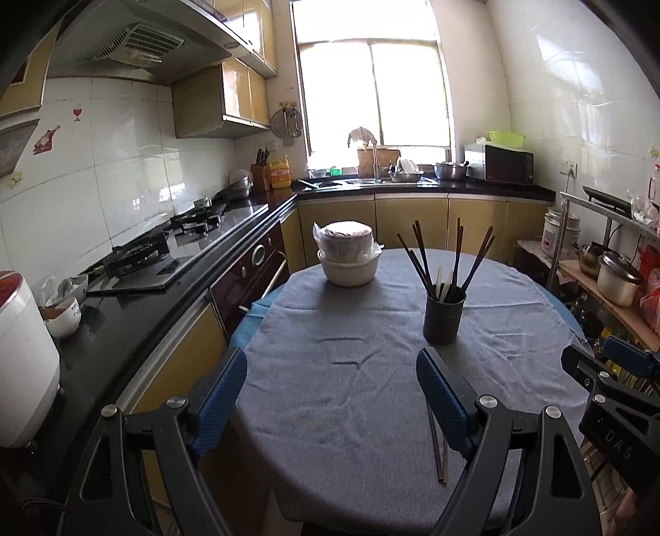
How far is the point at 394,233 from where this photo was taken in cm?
138.4

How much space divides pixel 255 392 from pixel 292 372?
0.081 metres

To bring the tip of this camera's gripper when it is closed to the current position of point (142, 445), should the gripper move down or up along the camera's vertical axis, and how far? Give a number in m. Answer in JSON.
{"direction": "down", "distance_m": 0.022}

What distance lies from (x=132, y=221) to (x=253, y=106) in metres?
1.052

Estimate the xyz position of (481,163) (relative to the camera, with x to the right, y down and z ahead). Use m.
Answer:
(1.002, -0.791, 1.317)

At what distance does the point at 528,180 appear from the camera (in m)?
1.258

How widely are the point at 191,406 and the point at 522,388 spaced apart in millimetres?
492

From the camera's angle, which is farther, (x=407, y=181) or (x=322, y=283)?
(x=407, y=181)

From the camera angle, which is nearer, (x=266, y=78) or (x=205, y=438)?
(x=205, y=438)

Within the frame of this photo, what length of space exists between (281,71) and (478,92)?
5.056ft

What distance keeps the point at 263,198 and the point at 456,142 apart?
4.912 ft

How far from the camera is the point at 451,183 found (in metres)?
1.369

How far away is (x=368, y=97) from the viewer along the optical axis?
152.4 cm

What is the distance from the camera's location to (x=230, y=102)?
989 millimetres

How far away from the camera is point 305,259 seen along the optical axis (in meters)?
1.494

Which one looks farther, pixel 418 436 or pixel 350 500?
pixel 418 436

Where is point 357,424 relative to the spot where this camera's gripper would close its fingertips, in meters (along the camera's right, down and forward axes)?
(0.043, 0.181, 0.214)

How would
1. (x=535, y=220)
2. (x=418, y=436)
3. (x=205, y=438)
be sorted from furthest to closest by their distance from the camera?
(x=535, y=220)
(x=418, y=436)
(x=205, y=438)

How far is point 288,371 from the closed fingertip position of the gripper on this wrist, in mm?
361

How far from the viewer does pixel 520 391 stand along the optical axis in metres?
0.324

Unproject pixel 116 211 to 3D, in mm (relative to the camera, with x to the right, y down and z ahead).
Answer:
(-835, -283, 703)

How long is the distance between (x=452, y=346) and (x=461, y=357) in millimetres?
35

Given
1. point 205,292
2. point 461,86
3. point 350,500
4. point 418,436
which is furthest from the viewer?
point 461,86

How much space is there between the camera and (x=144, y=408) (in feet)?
0.917

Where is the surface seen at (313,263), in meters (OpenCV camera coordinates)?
(-0.097, -0.119, 1.500)

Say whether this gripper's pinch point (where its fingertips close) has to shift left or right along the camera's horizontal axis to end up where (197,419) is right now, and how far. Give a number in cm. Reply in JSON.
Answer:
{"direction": "left", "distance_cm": 4.3}

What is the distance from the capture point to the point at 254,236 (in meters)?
0.767
